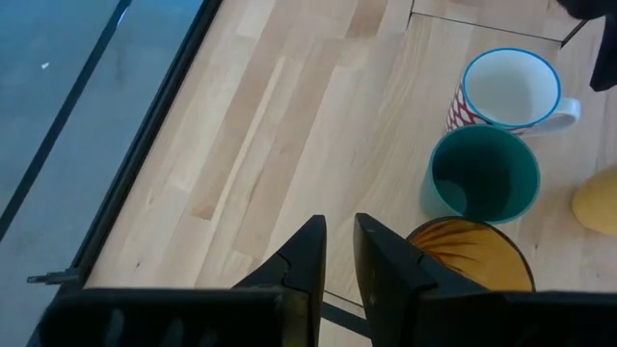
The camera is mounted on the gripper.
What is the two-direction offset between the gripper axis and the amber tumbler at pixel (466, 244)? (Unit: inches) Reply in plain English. Aligning the claw with the amber tumbler at pixel (466, 244) in the gripper frame takes 4.4 inches right and 3.1 inches down.
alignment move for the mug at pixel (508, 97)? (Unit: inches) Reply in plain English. Slide 7.3 inches right and 0.9 inches up.
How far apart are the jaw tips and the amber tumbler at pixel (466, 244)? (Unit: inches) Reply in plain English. The amber tumbler at pixel (466, 244) is 7.1 inches away.
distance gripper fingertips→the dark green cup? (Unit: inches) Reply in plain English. The dark green cup is 11.6 inches away.
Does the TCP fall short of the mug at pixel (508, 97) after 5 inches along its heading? yes
